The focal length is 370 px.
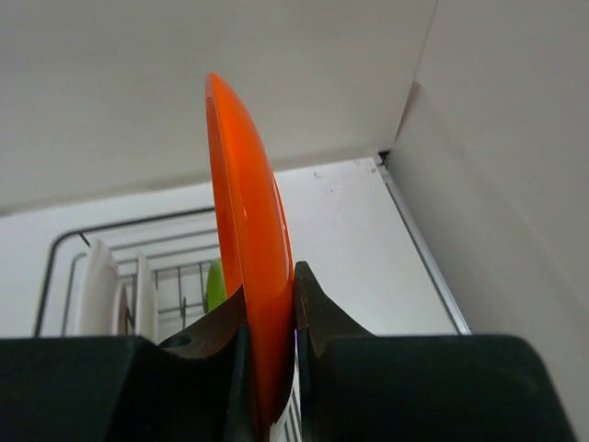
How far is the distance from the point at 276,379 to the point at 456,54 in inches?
19.09

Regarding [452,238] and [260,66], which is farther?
[452,238]

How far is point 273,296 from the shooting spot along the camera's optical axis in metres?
0.099

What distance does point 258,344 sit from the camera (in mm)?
95

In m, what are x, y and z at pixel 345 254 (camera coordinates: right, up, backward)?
(0.073, -0.046, -0.537)

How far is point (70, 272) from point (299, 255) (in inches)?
13.05

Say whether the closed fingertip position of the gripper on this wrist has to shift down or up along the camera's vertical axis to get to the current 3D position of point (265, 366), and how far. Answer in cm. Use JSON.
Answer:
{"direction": "down", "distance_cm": 1.8}

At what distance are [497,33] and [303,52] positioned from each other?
22.6cm

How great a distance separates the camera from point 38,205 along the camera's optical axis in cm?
58.0

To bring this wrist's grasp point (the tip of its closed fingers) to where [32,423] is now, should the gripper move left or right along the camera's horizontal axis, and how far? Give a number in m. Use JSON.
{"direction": "left", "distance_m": 0.016}

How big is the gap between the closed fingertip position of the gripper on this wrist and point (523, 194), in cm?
35.7

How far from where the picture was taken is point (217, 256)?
0.531 meters

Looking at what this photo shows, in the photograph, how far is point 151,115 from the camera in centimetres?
49.7

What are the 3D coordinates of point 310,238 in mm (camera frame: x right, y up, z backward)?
(22, -22, -552)

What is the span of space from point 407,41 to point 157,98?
1.139 feet

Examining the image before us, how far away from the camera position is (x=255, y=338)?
0.092 m

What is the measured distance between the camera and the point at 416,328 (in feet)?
1.555

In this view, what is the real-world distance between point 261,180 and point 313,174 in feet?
1.723

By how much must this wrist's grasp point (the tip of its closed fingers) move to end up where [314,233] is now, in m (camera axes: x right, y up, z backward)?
(0.033, 0.004, -0.407)

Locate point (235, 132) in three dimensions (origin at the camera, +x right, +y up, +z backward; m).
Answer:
(-0.018, 0.028, -0.110)

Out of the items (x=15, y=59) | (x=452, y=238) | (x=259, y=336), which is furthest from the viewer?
(x=452, y=238)

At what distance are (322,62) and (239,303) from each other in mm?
464

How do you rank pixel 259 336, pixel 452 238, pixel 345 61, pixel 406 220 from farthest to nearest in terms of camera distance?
pixel 406 220 > pixel 452 238 > pixel 345 61 > pixel 259 336

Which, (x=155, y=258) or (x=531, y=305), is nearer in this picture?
(x=531, y=305)

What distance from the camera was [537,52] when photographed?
0.346 metres

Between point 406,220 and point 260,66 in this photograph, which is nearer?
point 260,66

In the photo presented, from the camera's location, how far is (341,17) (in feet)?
1.475
